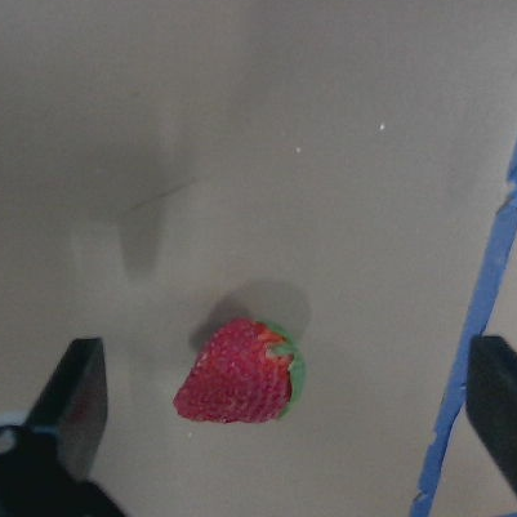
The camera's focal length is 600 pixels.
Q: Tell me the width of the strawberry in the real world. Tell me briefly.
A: 1.2 in
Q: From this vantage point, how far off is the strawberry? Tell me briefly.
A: Looks like 6.6 in.
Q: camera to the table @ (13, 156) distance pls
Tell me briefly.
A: About 5.9 in from the camera.
